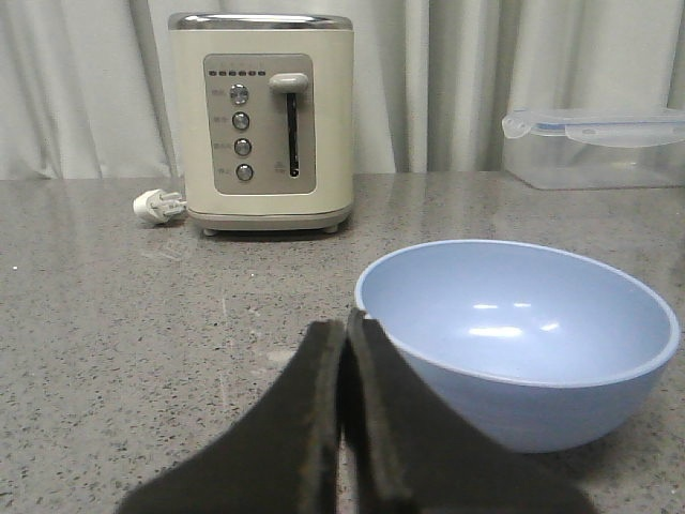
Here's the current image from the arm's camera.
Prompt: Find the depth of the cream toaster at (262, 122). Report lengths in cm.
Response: Around 41.4 cm

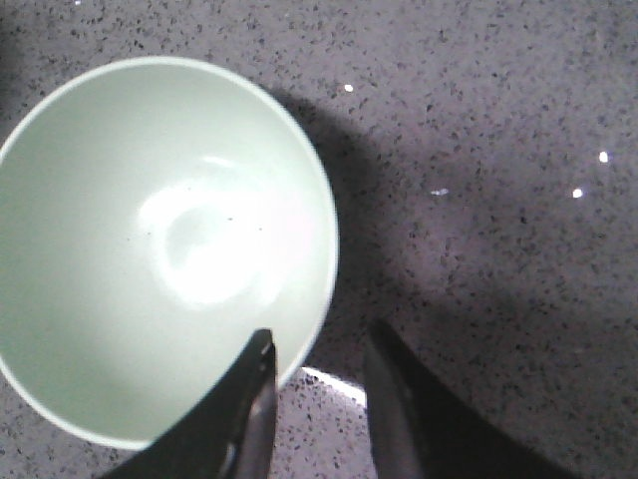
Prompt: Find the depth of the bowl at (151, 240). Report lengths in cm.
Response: Around 21.7 cm

